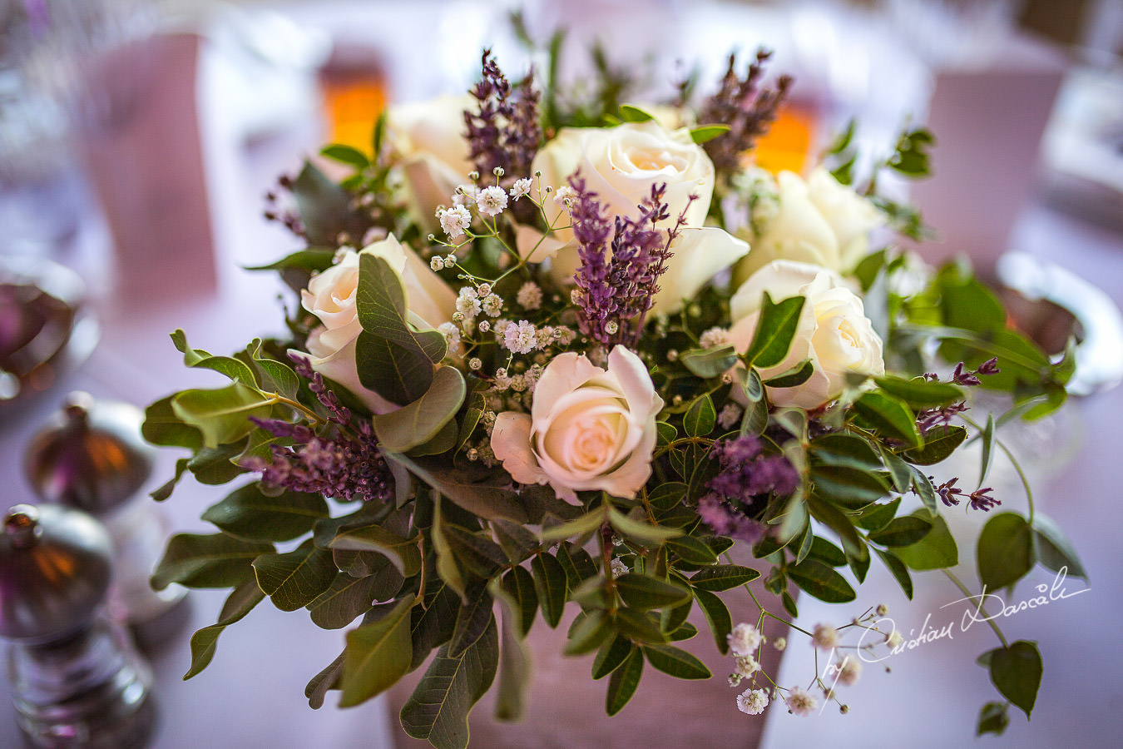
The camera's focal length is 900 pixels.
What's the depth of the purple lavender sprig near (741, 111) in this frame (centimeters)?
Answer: 37.6 cm
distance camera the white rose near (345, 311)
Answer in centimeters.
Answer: 28.1 cm
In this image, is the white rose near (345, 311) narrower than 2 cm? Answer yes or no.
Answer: no
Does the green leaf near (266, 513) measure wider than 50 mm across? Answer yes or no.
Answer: no
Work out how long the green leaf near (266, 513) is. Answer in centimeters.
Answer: 4.3 cm
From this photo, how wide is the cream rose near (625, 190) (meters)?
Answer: 0.077 m
